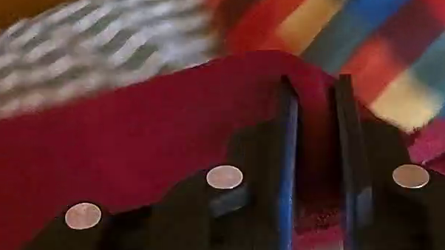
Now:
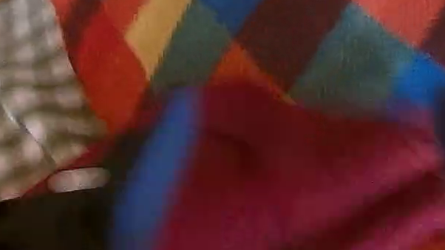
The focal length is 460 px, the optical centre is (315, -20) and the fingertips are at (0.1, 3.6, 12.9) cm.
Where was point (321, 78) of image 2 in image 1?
[427, 69]
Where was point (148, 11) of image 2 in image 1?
[299, 14]
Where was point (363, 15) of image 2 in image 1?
out of view
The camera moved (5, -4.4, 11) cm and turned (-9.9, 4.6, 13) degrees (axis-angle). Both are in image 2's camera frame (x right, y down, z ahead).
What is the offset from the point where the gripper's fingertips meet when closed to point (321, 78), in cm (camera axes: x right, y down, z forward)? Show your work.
In image 1: (427, 69)
Lens distortion: small
Without the rotation = (427, 69) rotated by (9.9, -4.6, -13) degrees = (395, -34)
Disparity in y = -34 - 78 = -112 px
Pixels from centre = -34 - (-20) = -14 px
Depth = (focal length * move down - pixels from centre * move ahead) / disparity = (460 * (-4.4) - (-14) * 11) / (-112) = (-2024 - (-154)) / (-112) = -1870 / (-112) = 16.7 cm
Right of the camera = (x - centre x) * depth / focal length = (321 - 315) * 16.7 / 460 = 0.2 cm
Down from the camera = (y - centre y) * depth / focal length = (78 - (-20)) * 16.7 / 460 = 3.6 cm
Offset = (right, down, depth) - fingertips = (0.2, 3.6, 16.7) - (0.1, 3.6, 12.9) = (0.1, 0.0, 3.8) cm
Between the fingers? no
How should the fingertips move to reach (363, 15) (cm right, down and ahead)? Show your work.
In image 1: out of view, so can't triangulate
Depth by eye ≈ 17.5 cm
Right of the camera = (x - centre x) * depth / focal length = (363 - 315) * 17.5 / 460 = 1.8 cm
Down from the camera = (y - centre y) * depth / focal length = (15 - (-20)) * 17.5 / 460 = 1.3 cm
Offset = (right, down, depth) - fingertips = (1.8, 1.3, 17.5) - (0.1, 3.6, 12.9) = (1.7, -2.3, 4.6) cm
Between the fingers? no
